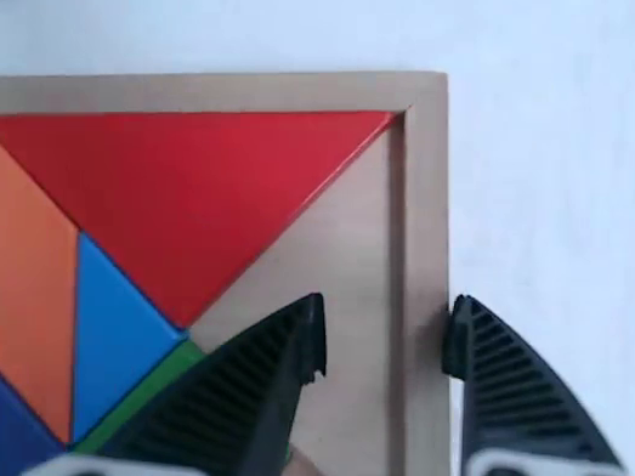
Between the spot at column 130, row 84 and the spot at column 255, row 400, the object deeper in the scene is the spot at column 130, row 84.
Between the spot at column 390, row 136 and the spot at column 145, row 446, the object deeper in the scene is the spot at column 390, row 136.
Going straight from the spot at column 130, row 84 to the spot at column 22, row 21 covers 3.7 centimetres.
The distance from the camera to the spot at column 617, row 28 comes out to 14.1 centimetres.
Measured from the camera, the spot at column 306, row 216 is 14.2 centimetres away.
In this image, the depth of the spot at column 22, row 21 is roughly 14.9 centimetres.
